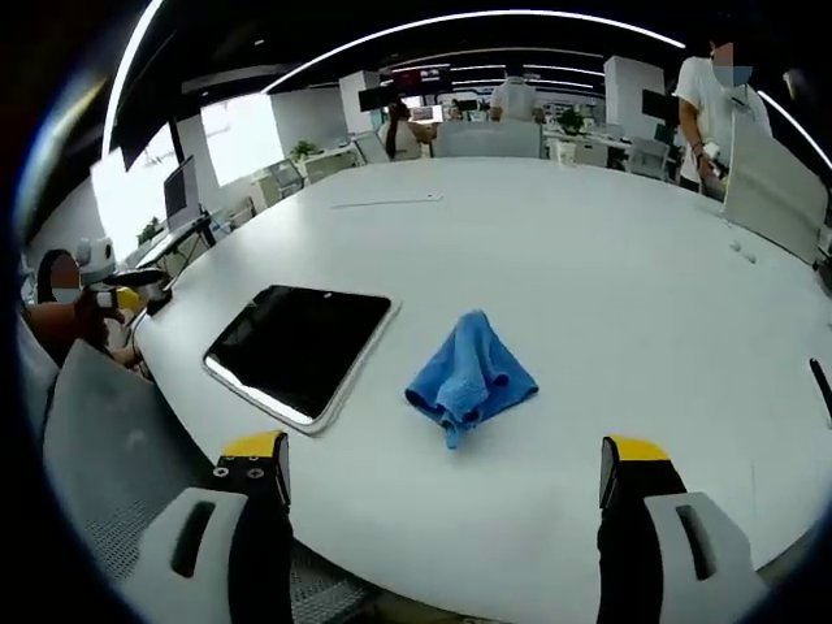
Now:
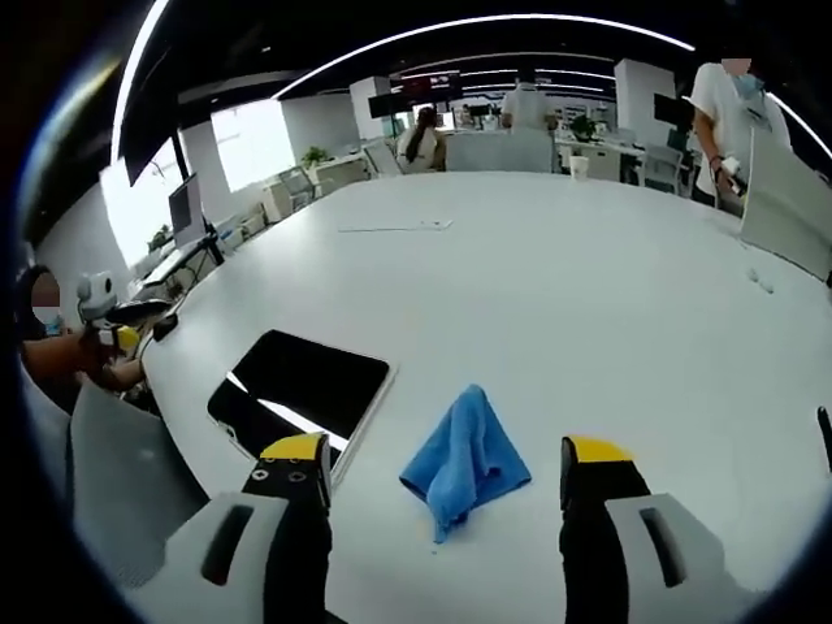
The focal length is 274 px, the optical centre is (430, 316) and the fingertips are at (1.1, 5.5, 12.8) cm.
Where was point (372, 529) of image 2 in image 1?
[377, 447]
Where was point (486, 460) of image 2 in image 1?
[494, 370]
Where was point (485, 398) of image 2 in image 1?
[487, 321]
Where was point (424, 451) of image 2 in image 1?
[430, 366]
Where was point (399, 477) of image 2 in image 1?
[405, 391]
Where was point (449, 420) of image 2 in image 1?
[453, 339]
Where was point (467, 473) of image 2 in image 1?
[477, 377]
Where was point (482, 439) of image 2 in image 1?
[487, 353]
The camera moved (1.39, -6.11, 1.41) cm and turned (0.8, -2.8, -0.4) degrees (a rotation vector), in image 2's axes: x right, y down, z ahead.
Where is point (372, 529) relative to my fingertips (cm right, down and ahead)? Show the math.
Match in image 1: (377, 447)
Lens distortion: too large to triangulate
Depth by eye: about 15.1 cm
Right of the camera: about -4.2 cm
Down from the camera: about 15.5 cm
Offset = (right, down, depth) - fingertips = (-4.2, 15.5, 15.1) - (1.1, 5.5, 12.8) = (-5.3, 10.0, 2.3) cm
Between the fingers? no
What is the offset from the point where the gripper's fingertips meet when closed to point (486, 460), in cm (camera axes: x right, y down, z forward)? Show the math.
Match in image 1: (494, 370)
Lens distortion: too large to triangulate
Depth by eye: about 17.5 cm
Right of the camera: about 4.0 cm
Down from the camera: about 10.4 cm
Offset = (right, down, depth) - fingertips = (4.0, 10.4, 17.5) - (1.1, 5.5, 12.8) = (2.9, 4.9, 4.7) cm
Between the fingers? no
